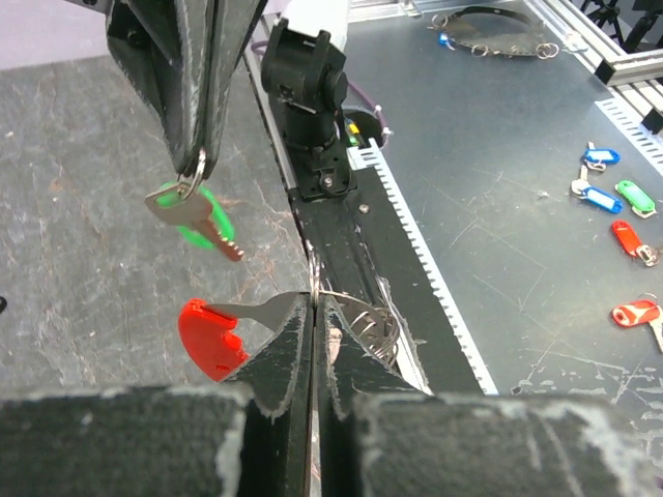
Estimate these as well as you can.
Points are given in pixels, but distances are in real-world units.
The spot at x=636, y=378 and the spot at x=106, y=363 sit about 498 mm from each other.
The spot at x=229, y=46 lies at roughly 160 mm from the camera.
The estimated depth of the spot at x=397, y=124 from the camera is 607 mm.
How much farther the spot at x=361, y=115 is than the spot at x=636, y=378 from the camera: 190 mm.
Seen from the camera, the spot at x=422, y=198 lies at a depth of 537 mm.
